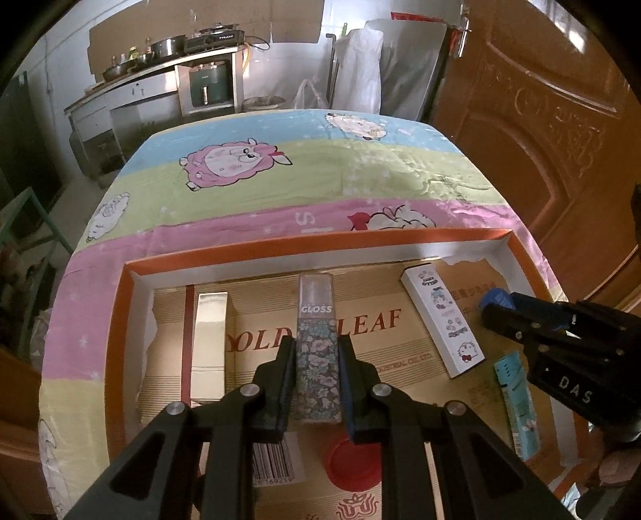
Camera-to-white Hello Kitty box @ column 442, row 320 range? In centimetres, please.
13.2
Camera-to-spot at column 422, row 103 range? In centimetres, please.
79.5
Camera-to-red disc @ column 353, row 464 range? In centimetres, please.
8.7
Camera-to-gold box @ column 210, row 340 range? In centimetres, please.
11.0
Camera-to-orange-rimmed tray @ column 280, row 246 range? In centimetres, please.
13.7
